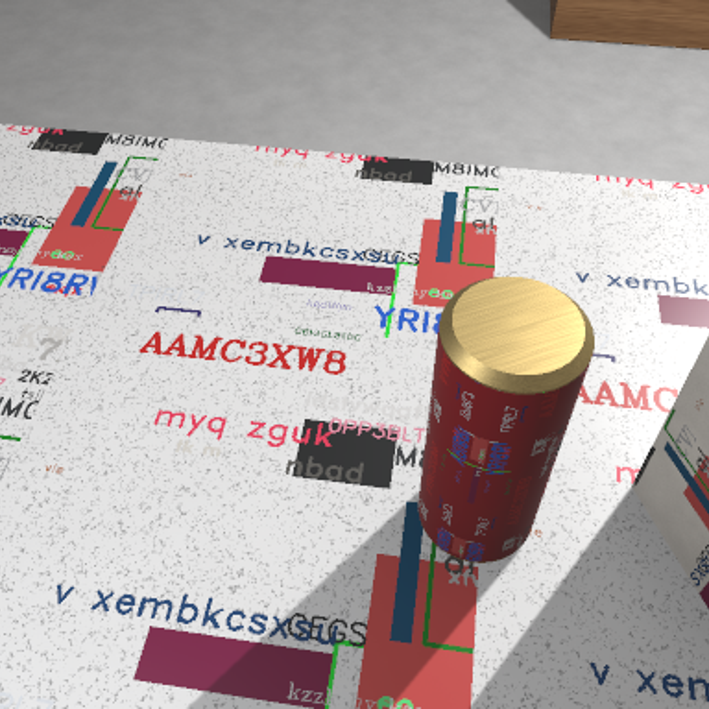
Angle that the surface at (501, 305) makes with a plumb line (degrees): 90
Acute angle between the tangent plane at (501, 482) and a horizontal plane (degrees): 90
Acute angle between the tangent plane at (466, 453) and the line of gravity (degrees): 0
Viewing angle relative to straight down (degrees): 40
